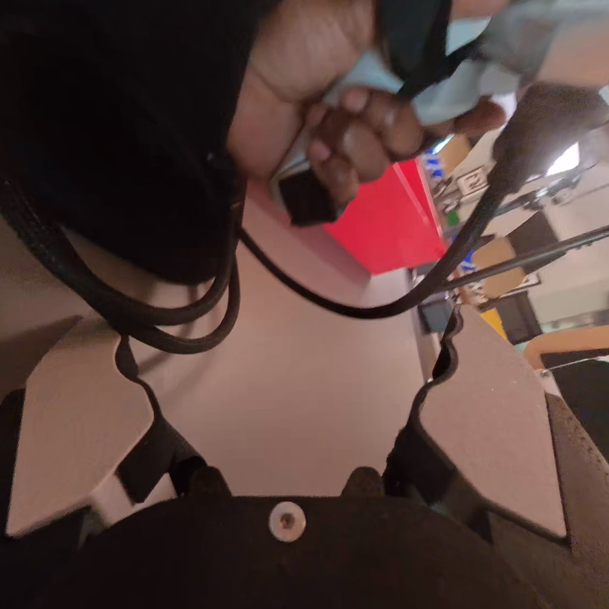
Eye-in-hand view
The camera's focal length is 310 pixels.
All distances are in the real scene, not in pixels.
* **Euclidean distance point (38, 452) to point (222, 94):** 14.1 cm
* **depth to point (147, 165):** 14.7 cm
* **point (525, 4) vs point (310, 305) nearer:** Point (525, 4)
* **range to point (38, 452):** 6.0 cm
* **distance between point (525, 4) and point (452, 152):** 307.3 cm
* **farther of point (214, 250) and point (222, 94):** Point (214, 250)
